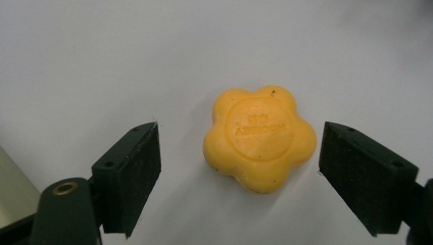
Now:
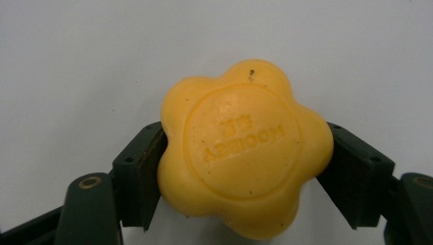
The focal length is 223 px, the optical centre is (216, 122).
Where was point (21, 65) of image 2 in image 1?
[103, 90]
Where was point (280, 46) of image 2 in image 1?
hidden
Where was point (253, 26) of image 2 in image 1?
[263, 78]
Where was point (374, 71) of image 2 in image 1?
[347, 117]
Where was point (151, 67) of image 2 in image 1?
[190, 99]
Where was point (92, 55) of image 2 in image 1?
[150, 87]
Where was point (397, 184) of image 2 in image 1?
on the gripper
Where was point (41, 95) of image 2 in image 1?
[112, 110]
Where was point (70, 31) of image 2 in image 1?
[138, 70]
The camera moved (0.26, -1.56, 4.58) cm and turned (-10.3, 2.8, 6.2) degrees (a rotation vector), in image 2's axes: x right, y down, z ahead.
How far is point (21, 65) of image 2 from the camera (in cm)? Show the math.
In image 1: (103, 90)
Lens distortion: small
With the camera's turn undone = (103, 90) rotated by (10.3, -2.8, -6.2) degrees = (79, 60)
Parallax in x = 79 - 21 = 58 px
Pixels from centre = 79 - 216 = -137 px
Depth = (focal length × move right - pixels from centre × move ahead) / parallax = (223 × 0.26 - (-137) × 4.58) / 58 = (57.98 - (-627.46)) / 58 = 685.44 / 58 = 11.8 cm
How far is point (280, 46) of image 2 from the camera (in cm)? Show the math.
In image 1: hidden, so can't triangulate
Depth ≈ 11.8 cm
